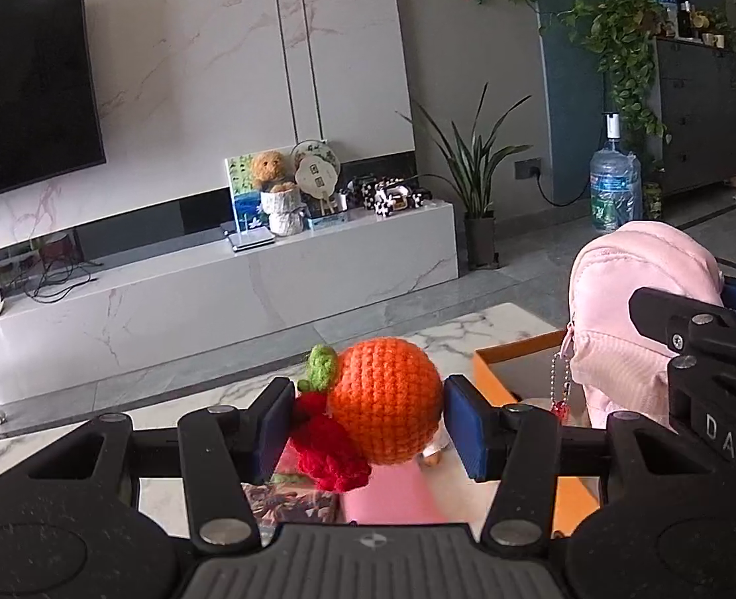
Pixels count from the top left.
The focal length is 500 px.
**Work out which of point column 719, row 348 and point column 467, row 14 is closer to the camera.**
point column 719, row 348

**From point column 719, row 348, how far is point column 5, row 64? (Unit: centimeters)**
182 cm

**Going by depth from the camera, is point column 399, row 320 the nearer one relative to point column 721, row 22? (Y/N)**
Y

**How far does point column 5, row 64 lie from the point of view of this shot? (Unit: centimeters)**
115 cm

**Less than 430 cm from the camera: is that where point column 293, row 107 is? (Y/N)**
Y

